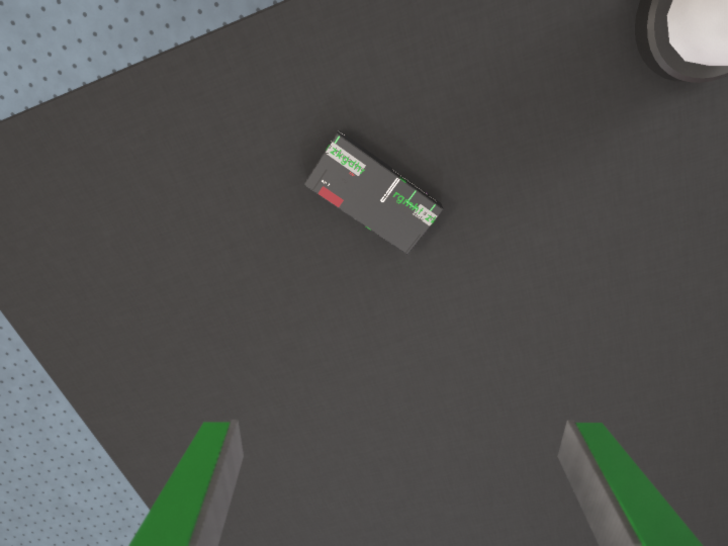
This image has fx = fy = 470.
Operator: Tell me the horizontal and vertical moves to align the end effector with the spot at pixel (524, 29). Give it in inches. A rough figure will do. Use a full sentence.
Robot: The end effector points straight at the spot at pixel (524, 29) after shifting 4 inches right and 4 inches up.
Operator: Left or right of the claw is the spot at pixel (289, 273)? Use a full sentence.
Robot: Aligning the TCP with the spot at pixel (289, 273) requires a shift to the left.
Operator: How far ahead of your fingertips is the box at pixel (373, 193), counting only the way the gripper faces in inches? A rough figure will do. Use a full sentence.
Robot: Projected onto the approach axis, the distance from the fingertips to the box comes to 11 inches.
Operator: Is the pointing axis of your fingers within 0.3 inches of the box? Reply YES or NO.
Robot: NO
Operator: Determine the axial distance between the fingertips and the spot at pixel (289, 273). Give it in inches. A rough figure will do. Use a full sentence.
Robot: To be level with the spot at pixel (289, 273), the gripper must still advance 11 inches.
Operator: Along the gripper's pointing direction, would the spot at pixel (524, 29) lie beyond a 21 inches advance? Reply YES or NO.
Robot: NO
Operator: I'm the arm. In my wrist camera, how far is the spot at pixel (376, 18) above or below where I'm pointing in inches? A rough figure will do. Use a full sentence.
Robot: The up/down move of the end effector in its own frame that lines it up with the spot at pixel (376, 18) is 4 inches up.
